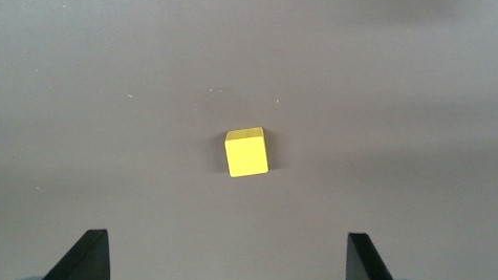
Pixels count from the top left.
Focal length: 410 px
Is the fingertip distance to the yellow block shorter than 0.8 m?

yes

